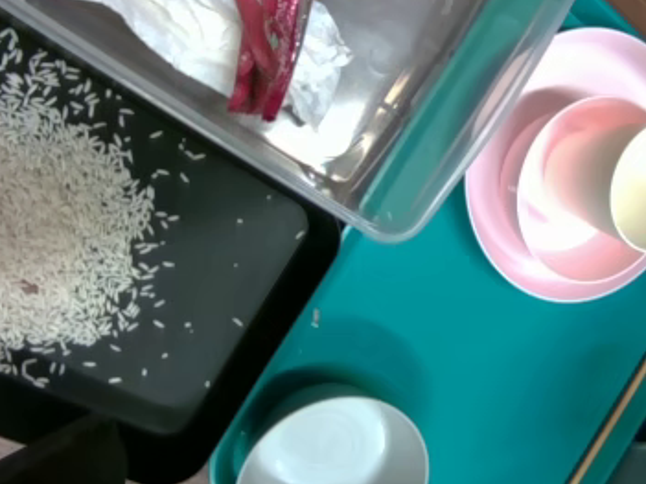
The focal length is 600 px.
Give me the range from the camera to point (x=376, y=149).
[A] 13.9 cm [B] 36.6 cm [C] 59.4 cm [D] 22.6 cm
B
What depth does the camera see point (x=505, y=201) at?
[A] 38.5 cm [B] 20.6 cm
A
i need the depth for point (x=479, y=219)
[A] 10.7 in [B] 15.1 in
B
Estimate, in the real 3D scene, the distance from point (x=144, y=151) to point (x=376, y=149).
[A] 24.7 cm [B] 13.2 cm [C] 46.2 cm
B
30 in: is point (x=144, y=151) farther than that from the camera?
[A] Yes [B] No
B
